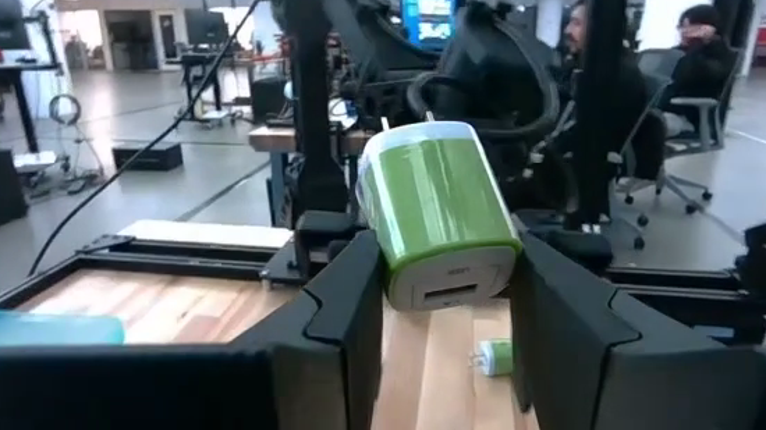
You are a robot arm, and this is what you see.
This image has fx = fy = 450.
Operator: If you measured the small green-and-white plastic charger cube with a tape, what would you get along its longest side in millimeters?
Robot: 44
Operator: Estimate depth: the small green-and-white plastic charger cube. (in millimeters)
Robot: 91
Operator: Width across the small green-and-white plastic charger cube, please. (in millimeters)
Robot: 28
